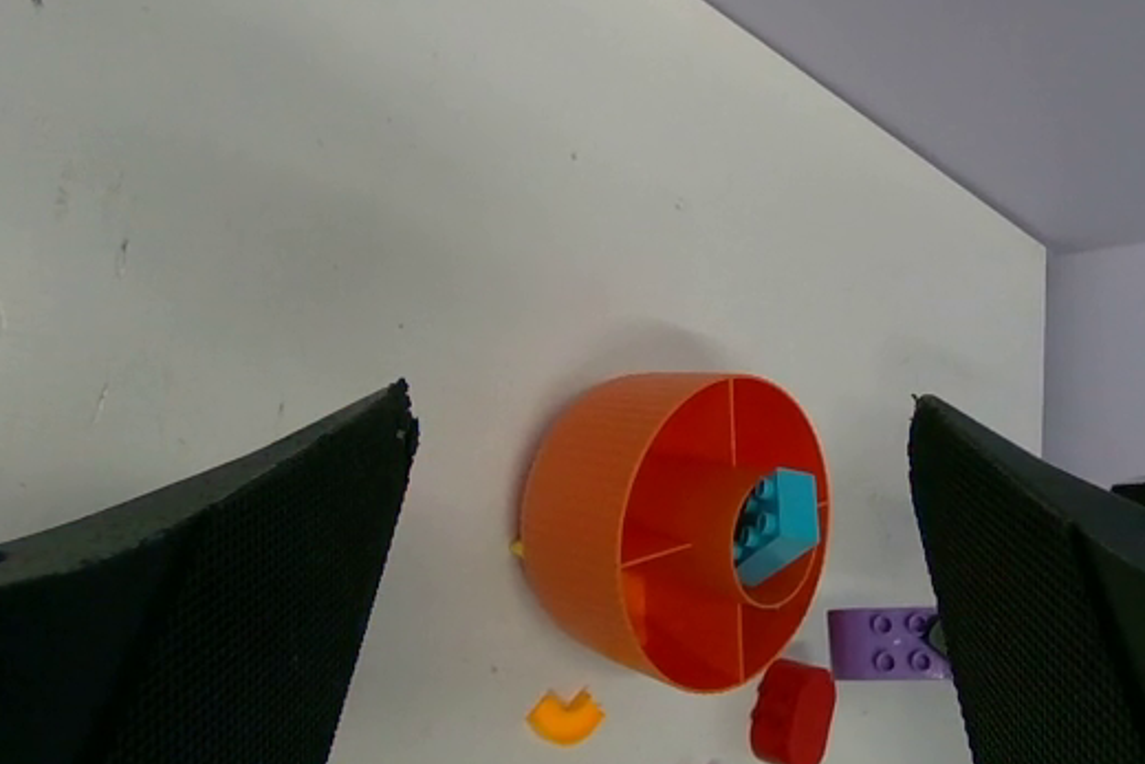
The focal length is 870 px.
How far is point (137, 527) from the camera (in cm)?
8.5
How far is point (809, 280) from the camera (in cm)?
61.7
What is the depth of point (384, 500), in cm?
13.6
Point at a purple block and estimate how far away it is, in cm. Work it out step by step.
Pixel: (877, 641)
Edge pixels: (889, 608), (889, 679)
Size in pixels = 679 - 608 = 71 px
True size ≈ 3.1 cm
Distance from the camera = focal length · true size / size in pixels = 870 · 3.1 / 71 = 38.0 cm
